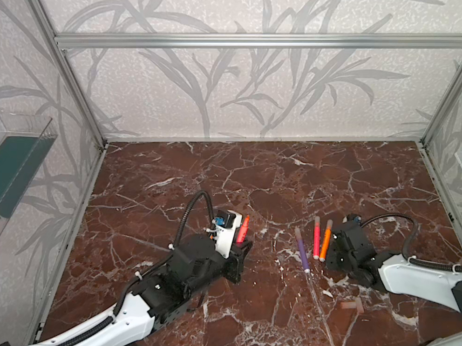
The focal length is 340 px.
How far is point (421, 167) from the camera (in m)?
1.165
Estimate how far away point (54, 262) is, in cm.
99.3
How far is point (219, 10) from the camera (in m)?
0.922
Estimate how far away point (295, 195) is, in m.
1.088
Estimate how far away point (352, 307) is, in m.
0.861
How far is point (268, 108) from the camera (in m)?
1.178
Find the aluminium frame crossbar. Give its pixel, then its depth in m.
(219, 41), 0.975 m
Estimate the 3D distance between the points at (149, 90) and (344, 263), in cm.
79.6
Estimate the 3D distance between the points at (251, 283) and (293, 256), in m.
0.140
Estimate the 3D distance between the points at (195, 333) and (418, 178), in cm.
83.6
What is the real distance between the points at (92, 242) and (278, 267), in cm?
53.5
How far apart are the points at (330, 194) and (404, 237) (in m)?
0.244
